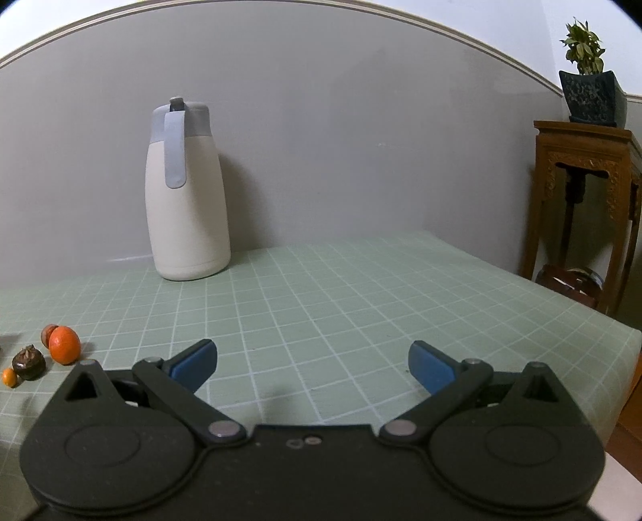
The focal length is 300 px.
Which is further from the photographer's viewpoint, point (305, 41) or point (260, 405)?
point (305, 41)

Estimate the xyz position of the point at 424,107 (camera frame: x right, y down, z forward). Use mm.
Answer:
(253, -374, 571)

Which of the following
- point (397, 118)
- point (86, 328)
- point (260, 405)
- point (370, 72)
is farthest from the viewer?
point (397, 118)

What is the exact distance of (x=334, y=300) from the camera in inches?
13.86

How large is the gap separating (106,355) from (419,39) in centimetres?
82.7

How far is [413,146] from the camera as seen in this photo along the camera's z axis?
1.945 feet

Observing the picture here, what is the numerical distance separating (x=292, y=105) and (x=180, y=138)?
264 mm

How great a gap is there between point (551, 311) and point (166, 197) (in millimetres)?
524

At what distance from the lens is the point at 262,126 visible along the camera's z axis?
1.630 ft

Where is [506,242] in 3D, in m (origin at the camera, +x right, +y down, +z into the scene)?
(0.592, -0.091, 0.774)

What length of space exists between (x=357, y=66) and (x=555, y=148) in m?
0.55

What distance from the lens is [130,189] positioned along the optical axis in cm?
45.9

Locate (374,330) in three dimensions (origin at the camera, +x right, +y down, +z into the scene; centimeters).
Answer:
(6.0, 5.6, 28.5)

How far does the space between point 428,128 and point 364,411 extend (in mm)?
627

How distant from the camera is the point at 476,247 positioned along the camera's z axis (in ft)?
2.41

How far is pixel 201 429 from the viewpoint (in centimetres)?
5.5

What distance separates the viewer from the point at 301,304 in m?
0.34

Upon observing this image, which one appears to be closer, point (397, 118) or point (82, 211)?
point (82, 211)

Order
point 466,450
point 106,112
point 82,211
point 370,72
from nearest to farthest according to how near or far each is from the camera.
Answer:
point 466,450
point 106,112
point 82,211
point 370,72

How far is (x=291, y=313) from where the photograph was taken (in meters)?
0.32

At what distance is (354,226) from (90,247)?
1.770ft

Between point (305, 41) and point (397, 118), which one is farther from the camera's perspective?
point (397, 118)

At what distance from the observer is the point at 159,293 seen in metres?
0.38
